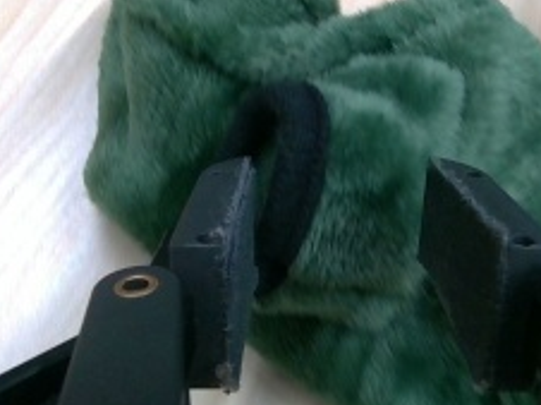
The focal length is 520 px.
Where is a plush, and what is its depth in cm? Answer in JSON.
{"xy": [434, 75], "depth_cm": 13.4}
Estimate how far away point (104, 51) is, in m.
0.168
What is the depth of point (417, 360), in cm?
13.7
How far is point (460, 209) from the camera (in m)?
0.087
